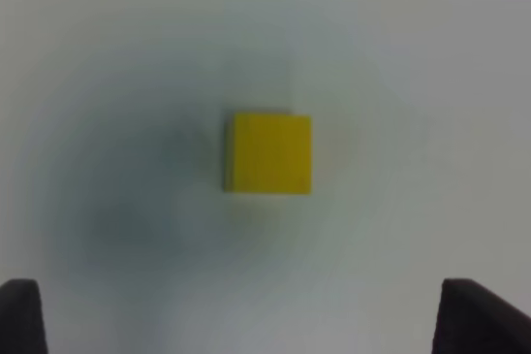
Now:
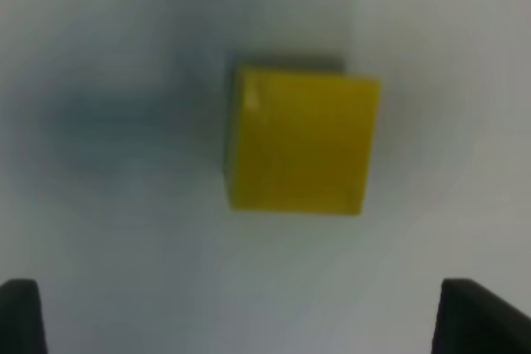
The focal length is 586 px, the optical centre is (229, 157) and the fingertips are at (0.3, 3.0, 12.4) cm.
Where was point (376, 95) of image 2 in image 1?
[310, 124]
